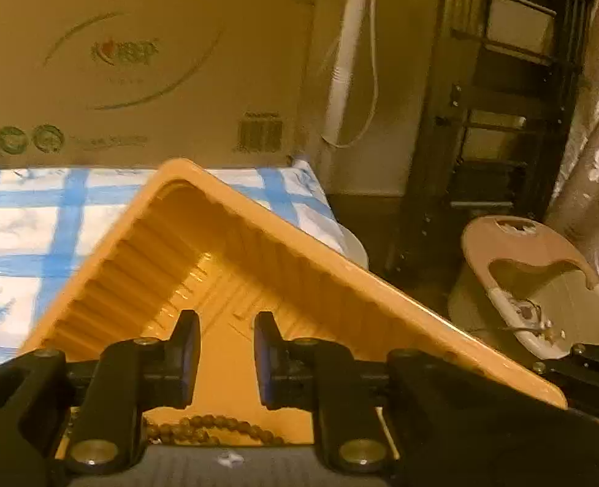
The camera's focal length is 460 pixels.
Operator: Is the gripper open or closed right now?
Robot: Open, with a gap between the fingers
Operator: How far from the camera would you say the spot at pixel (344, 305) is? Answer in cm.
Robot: 24.3 centimeters
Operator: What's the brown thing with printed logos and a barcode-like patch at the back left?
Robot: It's a large cardboard box.
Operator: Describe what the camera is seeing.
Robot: A two-fingered gripper is over an orange ribbed tray holding a string of brown beads, with a blue and white checked cloth, a cardboard box and a dark metal frame behind it.
